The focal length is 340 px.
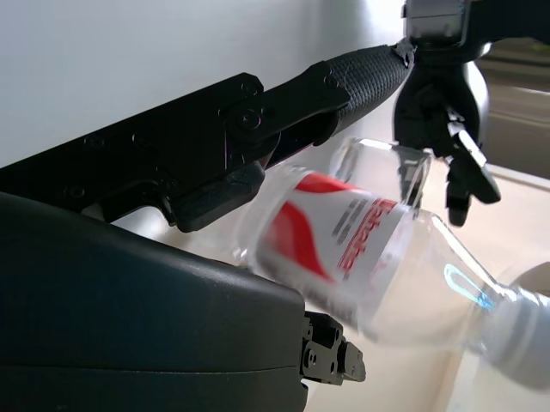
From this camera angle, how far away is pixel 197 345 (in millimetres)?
63

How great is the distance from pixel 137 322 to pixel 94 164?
0.03 m

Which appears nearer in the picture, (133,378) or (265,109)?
(133,378)

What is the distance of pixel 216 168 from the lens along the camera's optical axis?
75mm

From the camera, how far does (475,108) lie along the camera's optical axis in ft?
0.95

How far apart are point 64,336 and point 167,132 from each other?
0.04 m

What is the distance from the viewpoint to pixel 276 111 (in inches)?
3.21

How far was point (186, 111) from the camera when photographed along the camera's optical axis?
75 mm

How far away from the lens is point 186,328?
61 millimetres

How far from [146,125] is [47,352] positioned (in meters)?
0.04

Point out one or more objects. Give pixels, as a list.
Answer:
- bottle [361, 248]

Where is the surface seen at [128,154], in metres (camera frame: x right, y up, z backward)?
(-0.031, 0.011, -0.069)

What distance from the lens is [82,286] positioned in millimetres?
51

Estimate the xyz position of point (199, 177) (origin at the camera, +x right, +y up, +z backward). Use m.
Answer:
(-0.018, 0.006, -0.073)

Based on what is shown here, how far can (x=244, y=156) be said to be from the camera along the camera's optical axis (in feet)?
0.26

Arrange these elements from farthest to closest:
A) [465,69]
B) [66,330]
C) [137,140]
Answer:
[465,69]
[137,140]
[66,330]

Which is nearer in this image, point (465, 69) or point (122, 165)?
point (122, 165)
